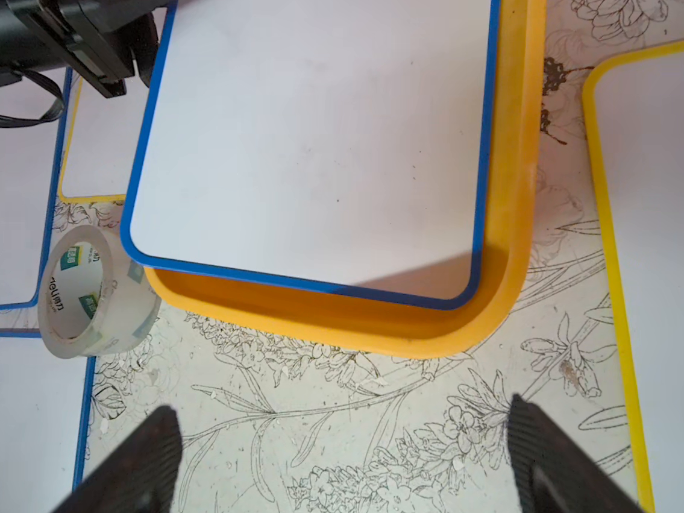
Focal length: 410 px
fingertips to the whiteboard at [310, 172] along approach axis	14.1 centimetres
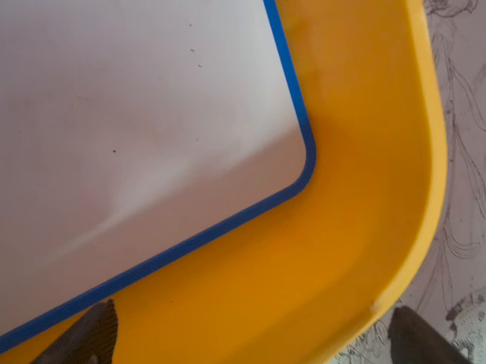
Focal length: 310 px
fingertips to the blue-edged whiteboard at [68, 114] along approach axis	5.6 centimetres
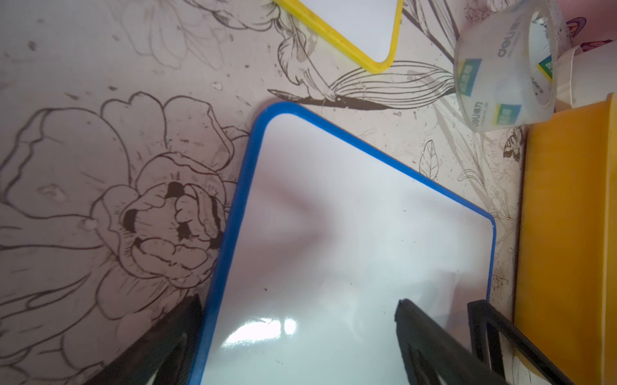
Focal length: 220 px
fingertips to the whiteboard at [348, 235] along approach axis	4.6 centimetres
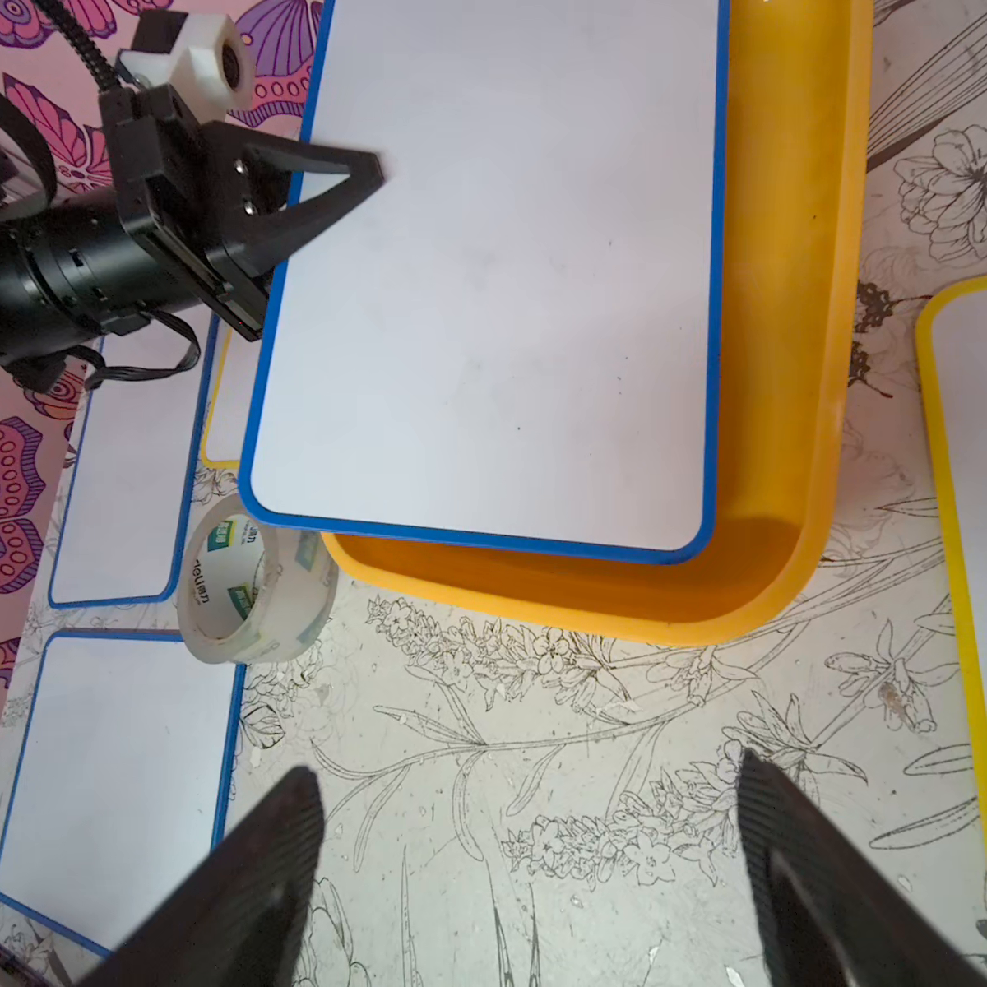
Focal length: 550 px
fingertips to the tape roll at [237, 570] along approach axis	27.5 centimetres
